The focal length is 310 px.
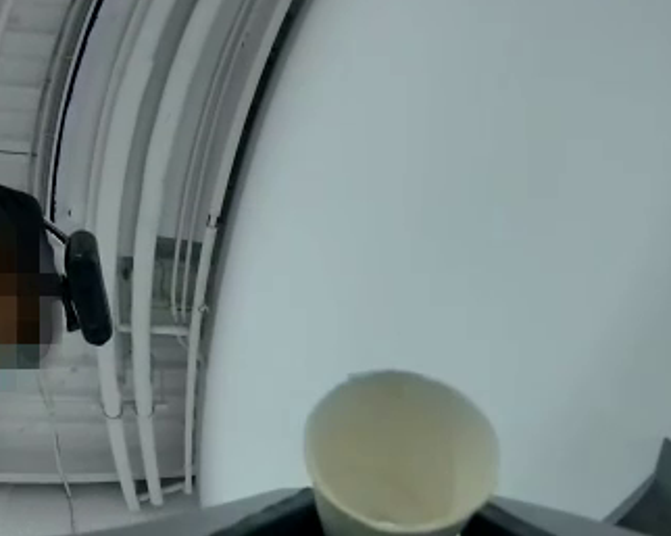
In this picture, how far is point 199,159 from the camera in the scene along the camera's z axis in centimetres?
138.6

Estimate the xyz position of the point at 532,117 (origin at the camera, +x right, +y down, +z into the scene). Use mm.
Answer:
(167, -143, 244)

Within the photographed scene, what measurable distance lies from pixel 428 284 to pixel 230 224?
4.267 feet

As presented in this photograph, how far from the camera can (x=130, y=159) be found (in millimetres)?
1246

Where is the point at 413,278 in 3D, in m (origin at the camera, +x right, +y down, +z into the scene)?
(0.085, 0.010, 0.337)

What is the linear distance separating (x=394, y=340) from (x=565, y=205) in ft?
0.73

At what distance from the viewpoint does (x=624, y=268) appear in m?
0.16

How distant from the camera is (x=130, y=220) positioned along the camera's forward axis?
133.3cm

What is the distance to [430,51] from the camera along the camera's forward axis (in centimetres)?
40.0

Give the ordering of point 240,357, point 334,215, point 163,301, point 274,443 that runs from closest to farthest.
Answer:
point 334,215 → point 274,443 → point 240,357 → point 163,301

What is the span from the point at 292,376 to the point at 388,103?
19.62 inches

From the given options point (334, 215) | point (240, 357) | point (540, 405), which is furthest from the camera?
point (240, 357)

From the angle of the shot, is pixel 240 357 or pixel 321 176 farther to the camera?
pixel 240 357

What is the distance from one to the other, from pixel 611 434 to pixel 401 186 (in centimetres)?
34.1

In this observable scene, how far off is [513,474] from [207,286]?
1630 millimetres

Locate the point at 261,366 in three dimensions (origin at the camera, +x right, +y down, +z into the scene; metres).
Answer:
(-0.193, 0.241, 0.772)

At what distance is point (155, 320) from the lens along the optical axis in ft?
5.06

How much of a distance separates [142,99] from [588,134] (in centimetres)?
148.3

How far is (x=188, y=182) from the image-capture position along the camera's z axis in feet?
4.60

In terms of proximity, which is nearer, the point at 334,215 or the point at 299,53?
the point at 334,215

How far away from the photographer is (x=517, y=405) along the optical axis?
0.20 m

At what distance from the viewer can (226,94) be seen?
1.32 meters

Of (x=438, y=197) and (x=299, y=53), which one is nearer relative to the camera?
(x=438, y=197)
